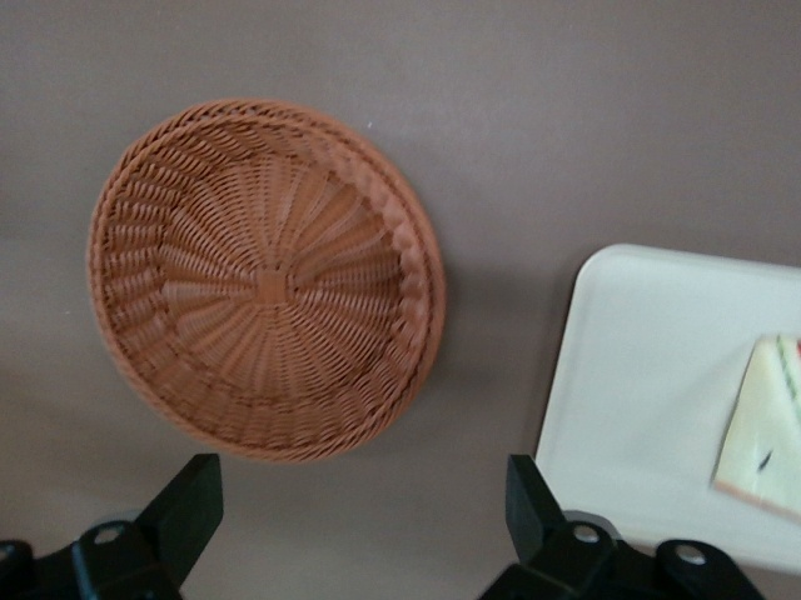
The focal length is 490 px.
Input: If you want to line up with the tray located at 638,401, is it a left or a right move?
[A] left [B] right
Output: B
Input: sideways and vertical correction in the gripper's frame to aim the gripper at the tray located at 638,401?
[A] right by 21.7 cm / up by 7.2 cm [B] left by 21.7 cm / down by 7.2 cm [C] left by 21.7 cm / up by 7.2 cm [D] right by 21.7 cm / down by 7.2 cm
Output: D
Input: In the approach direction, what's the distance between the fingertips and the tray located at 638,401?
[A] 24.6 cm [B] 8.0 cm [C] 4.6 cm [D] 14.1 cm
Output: A
